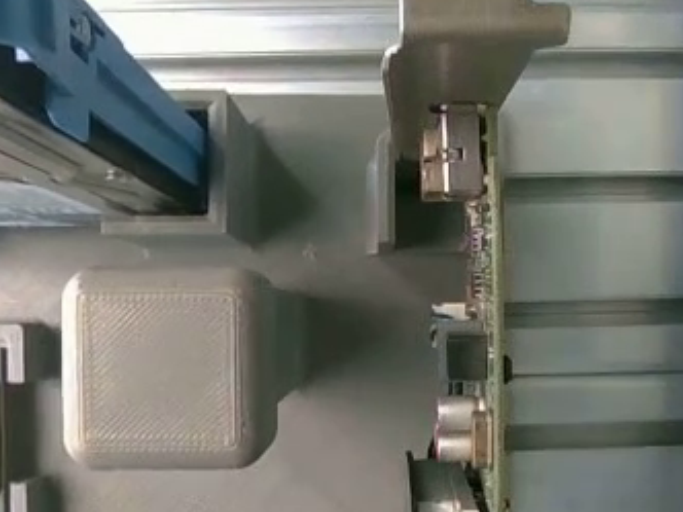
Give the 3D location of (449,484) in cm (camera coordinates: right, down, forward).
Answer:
(1.9, 4.1, 14.1)

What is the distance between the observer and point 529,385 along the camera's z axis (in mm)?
255

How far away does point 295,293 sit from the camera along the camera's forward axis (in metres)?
0.255

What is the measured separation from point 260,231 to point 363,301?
1.52 inches

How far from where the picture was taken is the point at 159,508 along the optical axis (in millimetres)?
253

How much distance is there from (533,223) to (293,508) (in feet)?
0.391

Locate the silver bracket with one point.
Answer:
(459, 25)

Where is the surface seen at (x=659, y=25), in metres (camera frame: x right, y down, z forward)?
(0.103, -0.074, 0.261)

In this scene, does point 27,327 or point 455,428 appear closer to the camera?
point 455,428

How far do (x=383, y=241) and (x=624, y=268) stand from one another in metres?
0.085

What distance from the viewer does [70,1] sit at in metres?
0.131

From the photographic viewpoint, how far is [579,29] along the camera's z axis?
26.3cm

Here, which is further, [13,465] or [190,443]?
[13,465]

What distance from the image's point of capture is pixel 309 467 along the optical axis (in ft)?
0.827

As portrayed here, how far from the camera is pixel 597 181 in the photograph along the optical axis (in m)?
0.259

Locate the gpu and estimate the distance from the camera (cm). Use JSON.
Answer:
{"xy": [468, 457], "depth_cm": 14.7}

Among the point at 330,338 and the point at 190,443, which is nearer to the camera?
the point at 190,443

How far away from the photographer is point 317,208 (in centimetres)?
25.8

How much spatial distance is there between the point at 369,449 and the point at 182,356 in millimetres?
148
